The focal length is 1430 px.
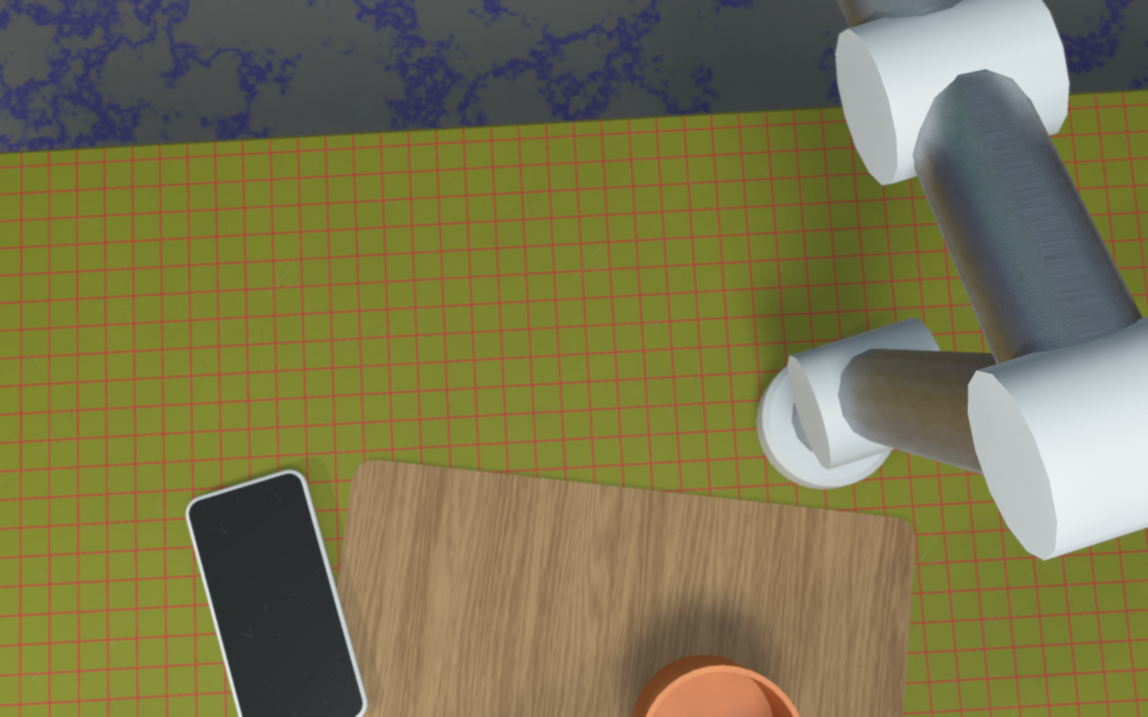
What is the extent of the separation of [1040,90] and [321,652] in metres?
0.525

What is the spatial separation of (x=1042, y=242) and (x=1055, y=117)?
0.086m

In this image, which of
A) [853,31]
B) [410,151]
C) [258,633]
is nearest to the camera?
[853,31]

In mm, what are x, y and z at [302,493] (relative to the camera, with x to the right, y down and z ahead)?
(-161, 80, 850)

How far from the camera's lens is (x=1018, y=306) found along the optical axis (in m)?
0.451

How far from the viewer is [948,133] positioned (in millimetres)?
496

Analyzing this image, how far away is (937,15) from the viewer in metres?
0.515

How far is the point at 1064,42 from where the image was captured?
1649 millimetres

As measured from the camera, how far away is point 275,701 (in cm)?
83.2

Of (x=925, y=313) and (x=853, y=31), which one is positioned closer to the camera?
(x=853, y=31)

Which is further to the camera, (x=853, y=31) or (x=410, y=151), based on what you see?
(x=410, y=151)

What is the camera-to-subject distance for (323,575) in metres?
0.843

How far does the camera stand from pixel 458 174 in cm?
89.1

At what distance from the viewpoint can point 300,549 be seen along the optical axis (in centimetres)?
84.5

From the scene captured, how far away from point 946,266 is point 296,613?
1.459ft

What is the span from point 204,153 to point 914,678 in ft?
1.760

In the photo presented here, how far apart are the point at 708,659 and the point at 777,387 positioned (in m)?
0.161

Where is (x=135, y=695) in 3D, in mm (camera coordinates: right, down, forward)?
(-258, 199, 843)

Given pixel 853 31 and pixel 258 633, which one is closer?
pixel 853 31

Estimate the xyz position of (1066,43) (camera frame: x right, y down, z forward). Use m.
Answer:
(0.567, -0.363, 1.649)

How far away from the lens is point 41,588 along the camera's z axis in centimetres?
85.2

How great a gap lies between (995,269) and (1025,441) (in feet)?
0.232

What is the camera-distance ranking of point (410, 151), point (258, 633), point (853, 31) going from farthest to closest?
point (410, 151) → point (258, 633) → point (853, 31)
